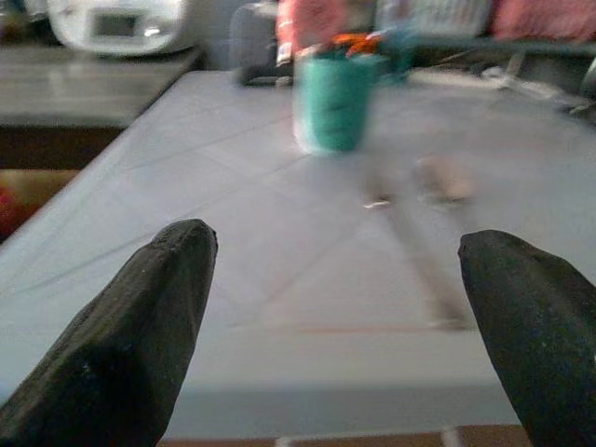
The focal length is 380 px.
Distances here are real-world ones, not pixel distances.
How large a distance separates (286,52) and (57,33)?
0.629 metres

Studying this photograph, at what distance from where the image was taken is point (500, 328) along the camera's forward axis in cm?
8.1

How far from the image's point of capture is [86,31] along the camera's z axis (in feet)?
2.632

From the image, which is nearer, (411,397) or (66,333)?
(66,333)

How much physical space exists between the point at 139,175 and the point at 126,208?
0.062 meters

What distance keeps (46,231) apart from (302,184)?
19.7 cm

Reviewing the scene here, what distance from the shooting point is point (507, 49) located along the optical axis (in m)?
0.833

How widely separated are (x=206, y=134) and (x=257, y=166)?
11.2cm

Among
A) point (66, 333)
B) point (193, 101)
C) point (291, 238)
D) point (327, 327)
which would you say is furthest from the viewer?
point (193, 101)

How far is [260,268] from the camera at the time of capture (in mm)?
233

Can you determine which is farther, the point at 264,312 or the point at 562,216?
the point at 562,216

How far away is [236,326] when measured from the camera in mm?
191

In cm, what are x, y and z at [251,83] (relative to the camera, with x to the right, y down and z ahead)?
(-7.9, -24.2, 67.3)

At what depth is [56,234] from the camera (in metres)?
0.255

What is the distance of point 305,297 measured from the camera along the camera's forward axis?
8.35 inches

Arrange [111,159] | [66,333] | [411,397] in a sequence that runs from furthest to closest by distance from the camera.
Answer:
[111,159]
[411,397]
[66,333]

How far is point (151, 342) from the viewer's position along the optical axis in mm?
63

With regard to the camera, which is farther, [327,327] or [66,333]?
[327,327]

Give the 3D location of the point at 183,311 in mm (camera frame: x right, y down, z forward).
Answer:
(-23, 19, 78)

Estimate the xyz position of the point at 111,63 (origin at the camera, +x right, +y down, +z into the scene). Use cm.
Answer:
(-39.3, -33.0, 79.9)

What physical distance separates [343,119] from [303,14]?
431mm

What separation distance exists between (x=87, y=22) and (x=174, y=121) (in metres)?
0.526

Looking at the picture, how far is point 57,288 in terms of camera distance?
8.22 inches
